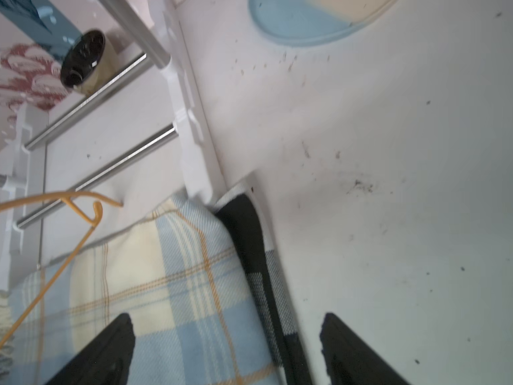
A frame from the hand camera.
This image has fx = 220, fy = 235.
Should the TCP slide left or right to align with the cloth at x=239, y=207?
right

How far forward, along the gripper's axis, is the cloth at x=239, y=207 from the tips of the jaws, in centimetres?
approximately 14.8 cm

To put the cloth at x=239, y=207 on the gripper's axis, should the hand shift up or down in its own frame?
down

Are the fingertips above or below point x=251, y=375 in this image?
above

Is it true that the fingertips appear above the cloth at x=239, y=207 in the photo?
no

